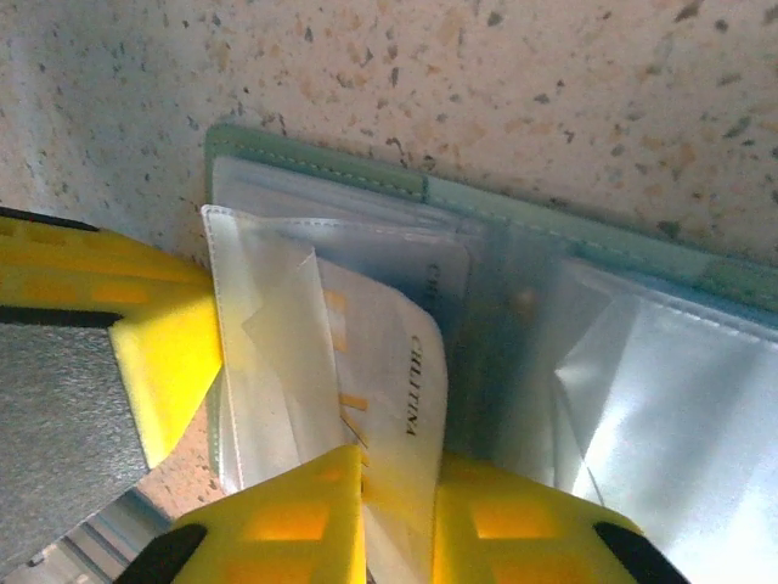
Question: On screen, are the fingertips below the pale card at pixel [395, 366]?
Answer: Yes

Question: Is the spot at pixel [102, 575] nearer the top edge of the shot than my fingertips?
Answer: No

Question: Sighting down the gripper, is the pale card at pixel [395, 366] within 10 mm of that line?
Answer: No

